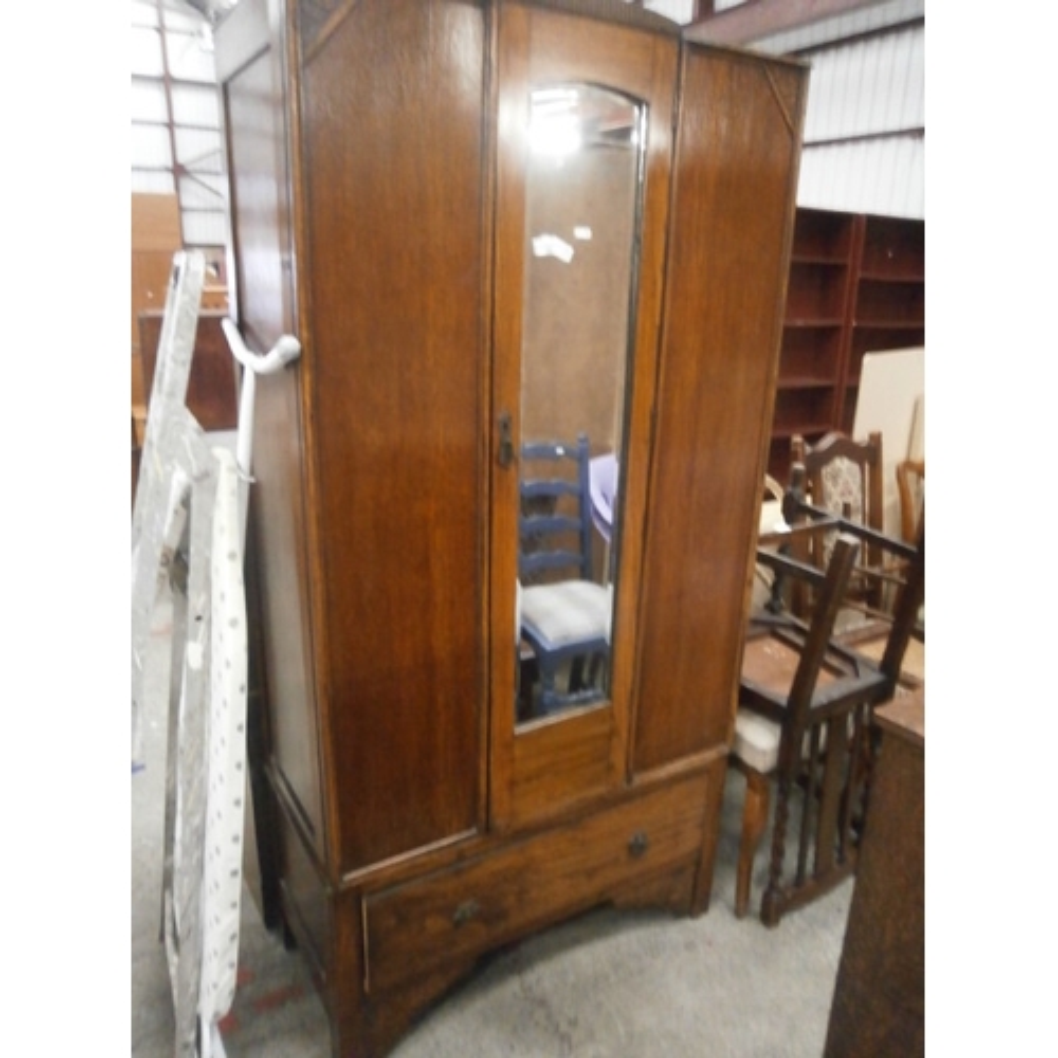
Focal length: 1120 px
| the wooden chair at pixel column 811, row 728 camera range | 2.35 m |
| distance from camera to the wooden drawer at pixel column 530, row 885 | 2.10 m |
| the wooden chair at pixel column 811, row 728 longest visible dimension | 0.85 m |
